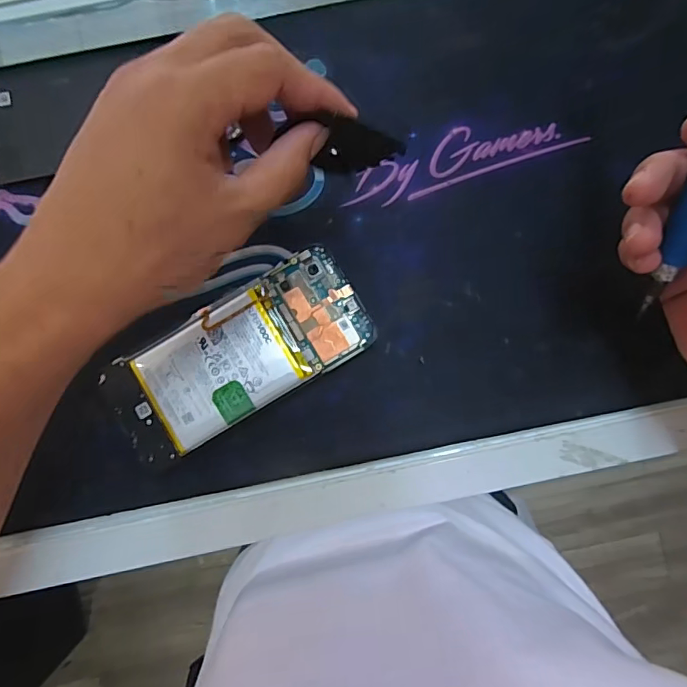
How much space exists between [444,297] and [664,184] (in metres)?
0.13

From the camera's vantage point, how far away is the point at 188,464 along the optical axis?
0.997ft

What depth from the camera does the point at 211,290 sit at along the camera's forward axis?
31.6 centimetres

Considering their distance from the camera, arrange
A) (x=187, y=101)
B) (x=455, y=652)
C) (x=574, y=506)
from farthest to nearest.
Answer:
(x=574, y=506)
(x=455, y=652)
(x=187, y=101)

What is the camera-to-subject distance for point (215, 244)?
0.20 meters

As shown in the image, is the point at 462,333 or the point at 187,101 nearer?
the point at 187,101

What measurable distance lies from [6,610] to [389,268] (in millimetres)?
1437

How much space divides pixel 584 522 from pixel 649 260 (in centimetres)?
136.5

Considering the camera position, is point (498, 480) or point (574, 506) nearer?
point (498, 480)

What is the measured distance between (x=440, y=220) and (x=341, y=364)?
0.11 m

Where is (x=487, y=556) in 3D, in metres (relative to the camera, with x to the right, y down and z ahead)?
(0.088, 0.130, 0.302)

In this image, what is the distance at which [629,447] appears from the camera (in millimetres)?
306

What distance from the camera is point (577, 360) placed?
0.31 m

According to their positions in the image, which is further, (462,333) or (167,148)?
(462,333)

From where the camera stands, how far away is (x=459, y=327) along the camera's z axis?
313 mm

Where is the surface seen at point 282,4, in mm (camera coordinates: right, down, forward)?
(-41, -225, 328)

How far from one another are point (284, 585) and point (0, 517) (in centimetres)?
15.3

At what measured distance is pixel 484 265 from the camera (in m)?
0.32

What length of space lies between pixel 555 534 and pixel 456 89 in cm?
135.4

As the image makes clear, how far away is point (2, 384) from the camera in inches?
7.32

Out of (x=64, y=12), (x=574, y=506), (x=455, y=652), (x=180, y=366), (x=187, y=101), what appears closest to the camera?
(x=187, y=101)

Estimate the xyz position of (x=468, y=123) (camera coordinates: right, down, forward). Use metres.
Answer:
(0.081, -0.143, 0.321)

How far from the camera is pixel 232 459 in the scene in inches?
12.11
